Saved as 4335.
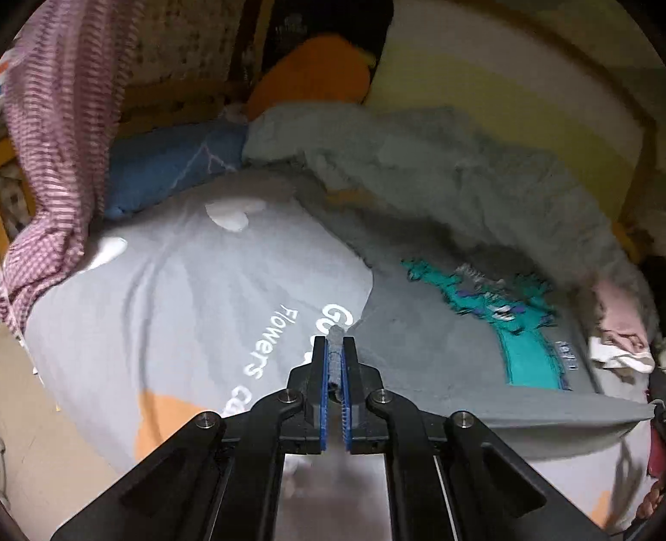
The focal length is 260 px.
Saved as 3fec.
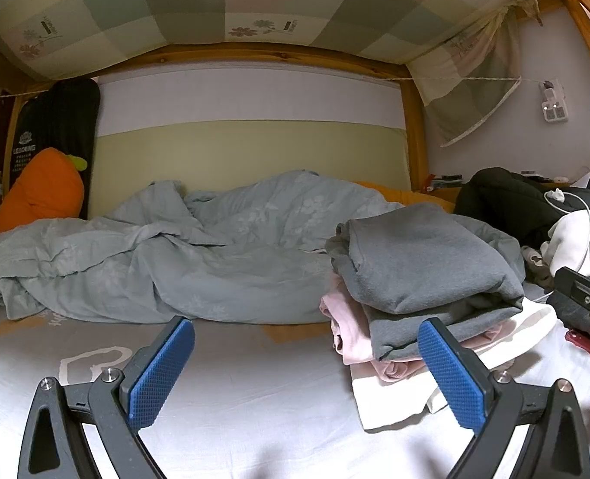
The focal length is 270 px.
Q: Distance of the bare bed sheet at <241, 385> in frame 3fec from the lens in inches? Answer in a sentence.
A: Measured from the camera, the bare bed sheet at <241, 385> in frame 3fec is 9.9in away.
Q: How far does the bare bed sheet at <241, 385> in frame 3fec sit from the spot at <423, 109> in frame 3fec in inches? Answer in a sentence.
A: In the real scene, the spot at <423, 109> in frame 3fec and the bare bed sheet at <241, 385> in frame 3fec are separated by 52.9in, point to point.
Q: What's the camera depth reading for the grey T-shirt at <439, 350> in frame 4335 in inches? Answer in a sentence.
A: From the lens, the grey T-shirt at <439, 350> in frame 4335 is about 11.4in away.
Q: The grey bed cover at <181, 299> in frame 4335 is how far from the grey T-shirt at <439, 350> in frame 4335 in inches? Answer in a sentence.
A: distance from the grey T-shirt at <439, 350> in frame 4335 to the grey bed cover at <181, 299> in frame 4335 is roughly 12.2in
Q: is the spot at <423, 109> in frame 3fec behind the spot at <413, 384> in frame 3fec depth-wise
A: yes
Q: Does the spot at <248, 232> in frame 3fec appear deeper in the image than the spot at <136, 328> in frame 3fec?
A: yes
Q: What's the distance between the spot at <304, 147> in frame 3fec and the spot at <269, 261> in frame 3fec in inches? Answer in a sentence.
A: distance from the spot at <304, 147> in frame 3fec to the spot at <269, 261> in frame 3fec is roughly 26.9in
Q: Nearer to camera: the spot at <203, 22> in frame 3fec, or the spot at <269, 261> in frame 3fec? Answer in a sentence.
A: Between the spot at <203, 22> in frame 3fec and the spot at <269, 261> in frame 3fec, the one more in the foreground is the spot at <269, 261> in frame 3fec.
